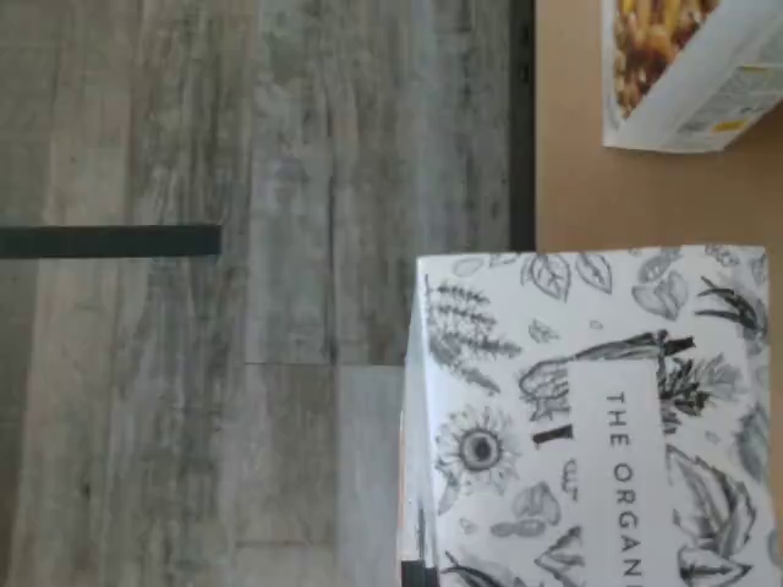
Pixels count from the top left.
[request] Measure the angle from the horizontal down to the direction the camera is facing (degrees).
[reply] 79 deg
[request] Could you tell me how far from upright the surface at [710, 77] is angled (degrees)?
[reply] 0 deg
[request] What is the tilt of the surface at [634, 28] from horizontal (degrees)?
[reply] 90 deg
